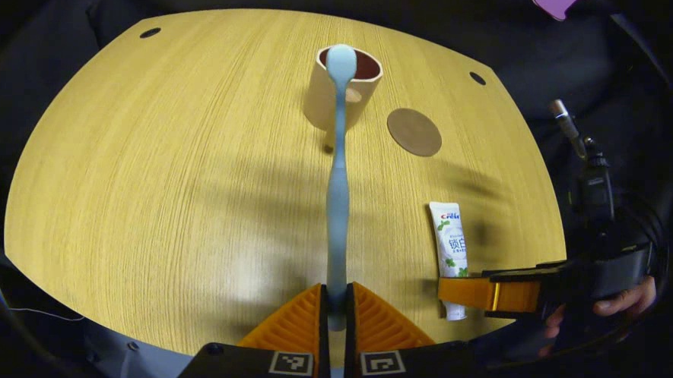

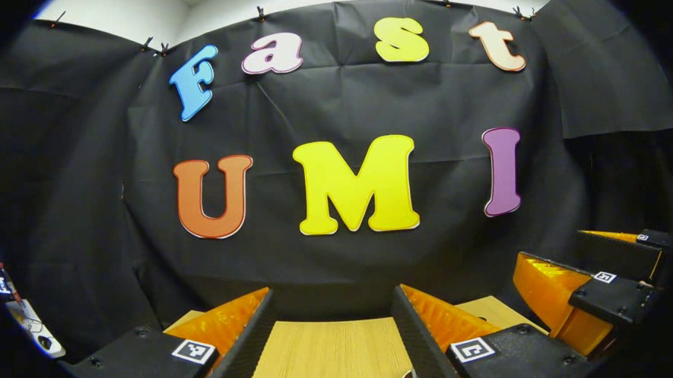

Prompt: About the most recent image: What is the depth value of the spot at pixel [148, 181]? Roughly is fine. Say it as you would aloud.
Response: sixteen inches

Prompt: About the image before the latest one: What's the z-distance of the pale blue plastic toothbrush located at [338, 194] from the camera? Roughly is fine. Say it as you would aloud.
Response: five inches

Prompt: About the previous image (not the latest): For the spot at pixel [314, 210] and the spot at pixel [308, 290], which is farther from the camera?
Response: the spot at pixel [314, 210]

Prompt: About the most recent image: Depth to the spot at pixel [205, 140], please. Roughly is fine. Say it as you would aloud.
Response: sixteen inches

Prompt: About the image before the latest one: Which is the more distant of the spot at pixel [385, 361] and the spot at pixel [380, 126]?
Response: the spot at pixel [380, 126]

